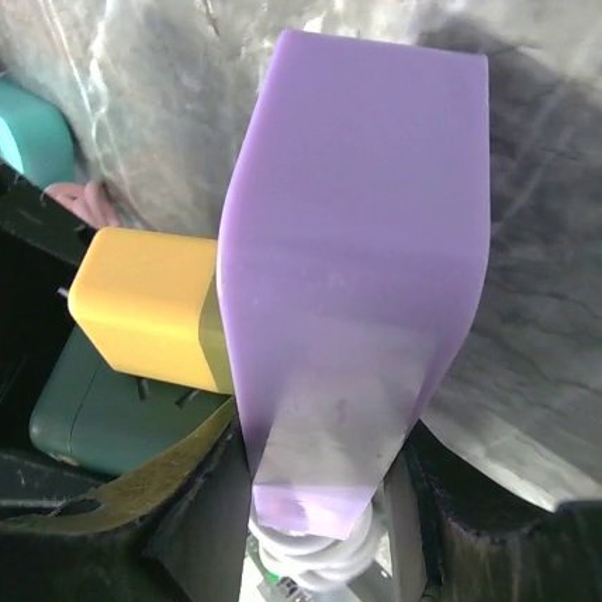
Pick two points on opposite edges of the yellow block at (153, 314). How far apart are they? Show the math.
Physical span ≈ 3.8 cm
Opposite edges: (146, 375), (163, 234)
Apparent span = √((163 - 146)² + (375 - 234)²) = 142 px
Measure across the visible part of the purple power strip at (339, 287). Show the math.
Physical span ≈ 3.2 cm
Opposite edges: (219, 272), (476, 305)
Apparent span = √((476 - 219)² + (305 - 272)²) = 259 px
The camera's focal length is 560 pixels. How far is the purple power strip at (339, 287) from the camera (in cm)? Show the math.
Distance from the camera = focal length · physical span / apparent span = 560 · 3.2 / 259 = 6.9 cm
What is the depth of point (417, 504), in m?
0.08
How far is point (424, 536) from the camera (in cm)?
6.5
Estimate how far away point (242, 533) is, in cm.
11.2
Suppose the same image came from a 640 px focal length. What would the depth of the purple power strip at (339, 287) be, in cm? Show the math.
Distance from the camera = focal length · physical span / apparent span = 640 · 3.2 / 259 = 7.9 cm
